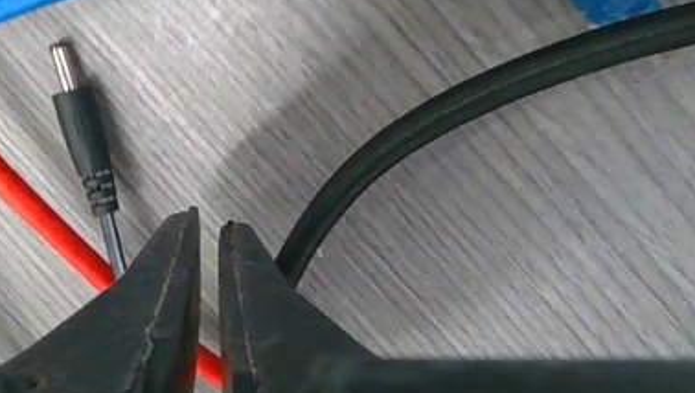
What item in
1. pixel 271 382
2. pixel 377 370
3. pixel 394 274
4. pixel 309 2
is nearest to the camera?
pixel 377 370

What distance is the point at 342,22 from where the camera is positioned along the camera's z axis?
0.478 feet

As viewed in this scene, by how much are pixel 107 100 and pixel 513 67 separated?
3.13 inches

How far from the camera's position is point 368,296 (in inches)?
6.62

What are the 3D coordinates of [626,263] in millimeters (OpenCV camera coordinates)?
(51, 12, 159)

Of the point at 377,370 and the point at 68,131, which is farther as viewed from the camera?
the point at 68,131

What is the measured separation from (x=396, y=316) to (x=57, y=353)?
0.319 ft

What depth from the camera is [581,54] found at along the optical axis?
0.125m

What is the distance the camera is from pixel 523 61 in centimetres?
12.8

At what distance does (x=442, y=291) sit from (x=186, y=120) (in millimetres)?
62

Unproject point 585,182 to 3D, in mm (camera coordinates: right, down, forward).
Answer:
(42, -3, 154)

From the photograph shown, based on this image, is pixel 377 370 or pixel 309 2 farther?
pixel 309 2

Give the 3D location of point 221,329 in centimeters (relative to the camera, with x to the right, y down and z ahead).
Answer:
(-2.1, 2.2, 13.1)

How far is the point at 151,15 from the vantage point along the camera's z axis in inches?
5.85

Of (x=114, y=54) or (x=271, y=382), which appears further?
(x=114, y=54)

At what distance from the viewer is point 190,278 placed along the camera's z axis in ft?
0.393

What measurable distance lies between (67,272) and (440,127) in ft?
0.306

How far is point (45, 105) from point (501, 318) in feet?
0.337

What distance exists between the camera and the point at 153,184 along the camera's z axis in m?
0.163

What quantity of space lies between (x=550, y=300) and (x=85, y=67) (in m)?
0.103

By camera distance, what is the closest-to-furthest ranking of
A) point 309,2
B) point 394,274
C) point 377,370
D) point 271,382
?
1. point 377,370
2. point 271,382
3. point 309,2
4. point 394,274

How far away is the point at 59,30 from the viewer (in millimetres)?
152

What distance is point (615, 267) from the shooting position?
0.524 feet
